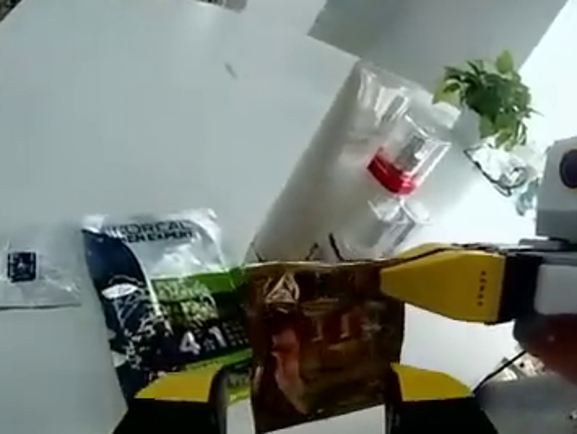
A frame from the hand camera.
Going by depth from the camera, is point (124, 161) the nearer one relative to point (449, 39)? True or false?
True
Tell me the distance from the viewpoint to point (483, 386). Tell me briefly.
293 millimetres from the camera.
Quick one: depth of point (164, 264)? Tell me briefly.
It's roughly 241 millimetres from the lens.
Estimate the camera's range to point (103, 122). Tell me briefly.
Looks like 321 millimetres.
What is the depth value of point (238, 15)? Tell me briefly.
I'd estimate 955 millimetres.
